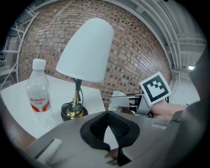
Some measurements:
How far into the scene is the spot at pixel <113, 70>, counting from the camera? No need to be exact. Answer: Approx. 634 millimetres
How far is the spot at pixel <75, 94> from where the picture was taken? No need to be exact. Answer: Approx. 168 millimetres
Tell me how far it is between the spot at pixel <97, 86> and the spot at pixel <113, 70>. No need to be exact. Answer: Approx. 308 millimetres
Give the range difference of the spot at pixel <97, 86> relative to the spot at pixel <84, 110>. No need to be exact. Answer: Approx. 418 millimetres
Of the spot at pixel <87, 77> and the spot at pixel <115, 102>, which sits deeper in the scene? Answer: The spot at pixel <115, 102>
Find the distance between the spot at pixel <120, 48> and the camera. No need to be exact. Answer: Approx. 560 millimetres
